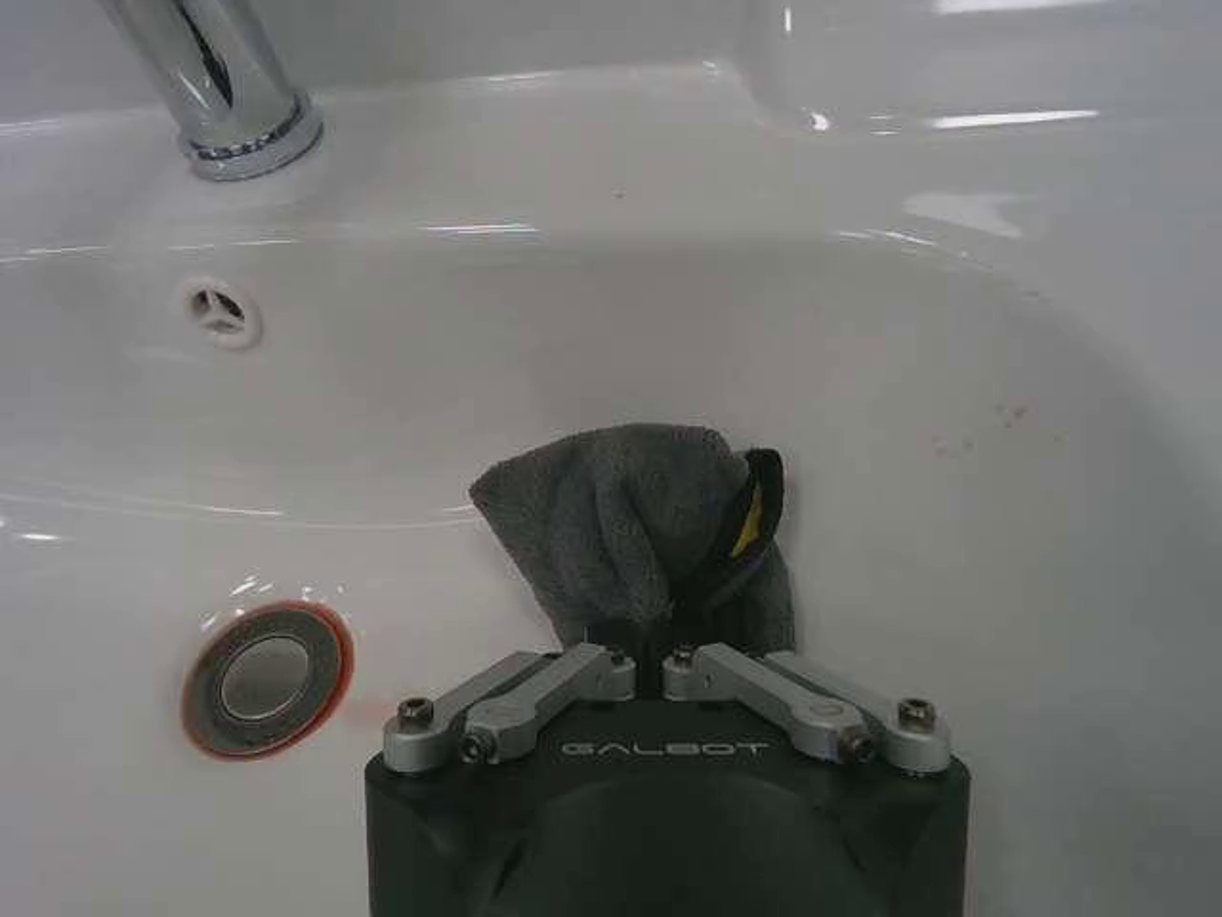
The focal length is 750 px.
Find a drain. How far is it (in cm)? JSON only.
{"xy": [270, 679], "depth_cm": 27.7}
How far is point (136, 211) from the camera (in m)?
0.26
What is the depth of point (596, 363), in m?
0.24
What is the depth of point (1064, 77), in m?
0.22
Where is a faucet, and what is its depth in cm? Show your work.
Location: (243, 119)
Opposite edges: (164, 98), (268, 42)
Apparent size = √((268 − 164)² + (98 − 42)²) = 118 px
Real size ≈ 4.0 cm
Distance from the camera = focal length × real size / apparent size = 750 × 4.0 / 118 = 25.4 cm
